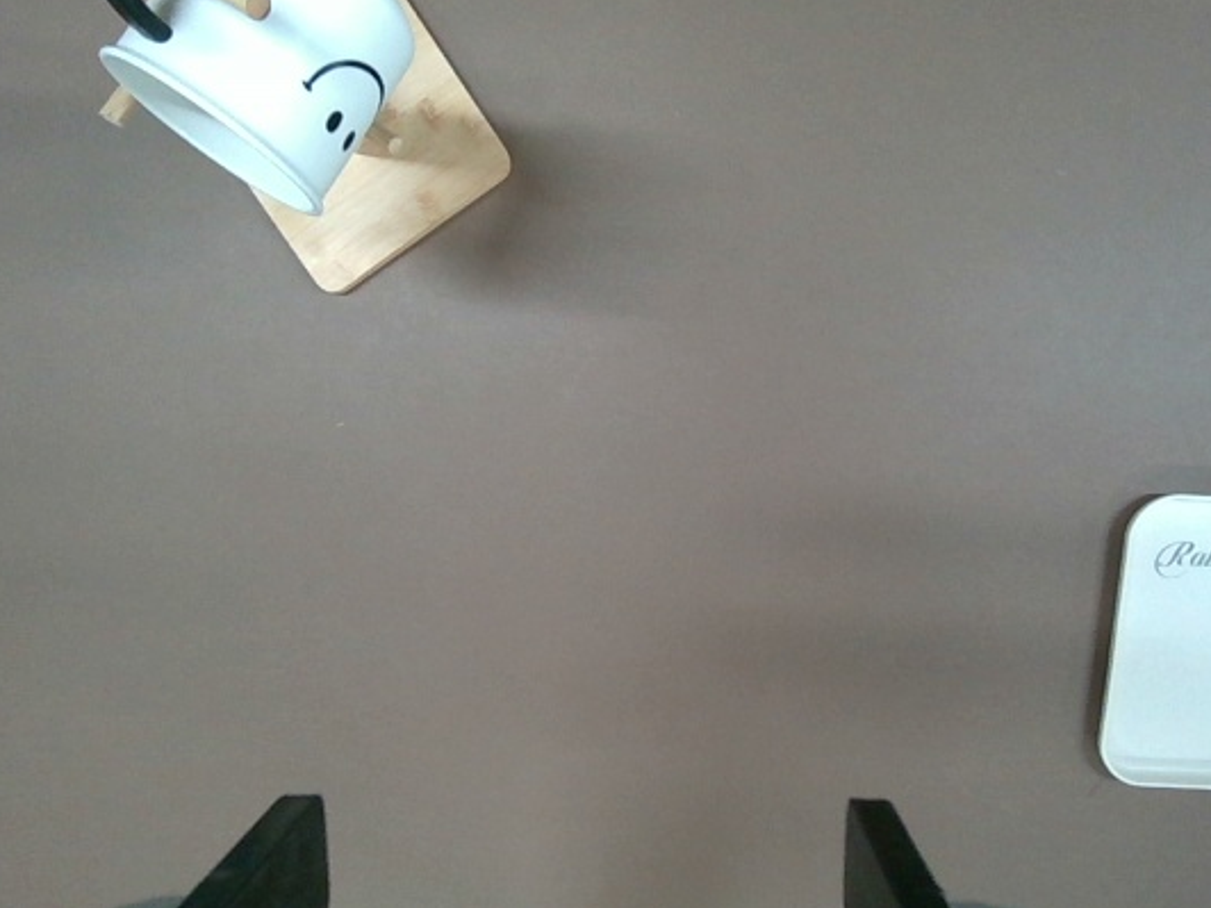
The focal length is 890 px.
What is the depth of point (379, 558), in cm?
64.8
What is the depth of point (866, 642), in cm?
65.4
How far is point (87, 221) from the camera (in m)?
0.617
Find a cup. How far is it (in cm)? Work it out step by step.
Pixel: (278, 94)
Edges: (121, 85), (394, 85)
Span in the image = 394 - 121 = 273 px
Real span ≈ 10.8 cm
Depth = focal length · real span / span in the image = 890 · 10.8 / 273 = 35.2 cm
